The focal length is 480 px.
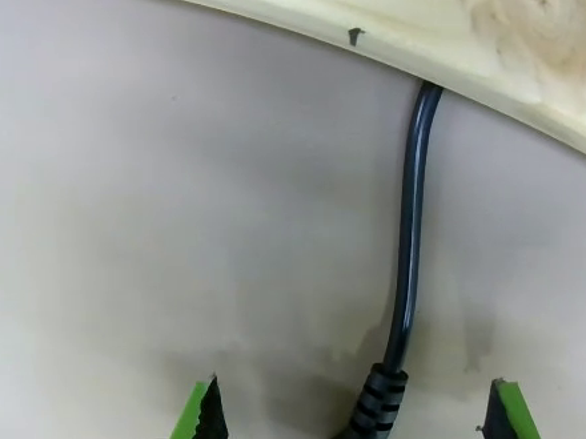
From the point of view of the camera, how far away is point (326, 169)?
0.484 feet

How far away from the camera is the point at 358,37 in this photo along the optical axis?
0.079 m

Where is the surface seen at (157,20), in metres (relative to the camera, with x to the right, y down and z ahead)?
(-0.045, -0.065, 0.145)

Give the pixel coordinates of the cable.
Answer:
[404, 261]

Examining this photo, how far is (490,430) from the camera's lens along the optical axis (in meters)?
0.120

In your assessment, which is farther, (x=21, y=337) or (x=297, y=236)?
(x=21, y=337)

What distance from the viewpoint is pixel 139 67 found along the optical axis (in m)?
0.149

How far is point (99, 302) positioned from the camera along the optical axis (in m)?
0.166

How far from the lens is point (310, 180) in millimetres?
149

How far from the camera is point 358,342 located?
157 mm

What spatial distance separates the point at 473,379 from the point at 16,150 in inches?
7.32

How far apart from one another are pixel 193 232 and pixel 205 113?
38 mm

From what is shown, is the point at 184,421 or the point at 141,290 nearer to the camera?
the point at 184,421

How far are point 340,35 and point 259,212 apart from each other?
8.0cm

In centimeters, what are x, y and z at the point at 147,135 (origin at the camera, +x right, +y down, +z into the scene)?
(-4.8, -2.8, 15.3)

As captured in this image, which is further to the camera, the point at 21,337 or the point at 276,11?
the point at 21,337

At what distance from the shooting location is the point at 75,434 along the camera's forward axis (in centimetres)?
18.1
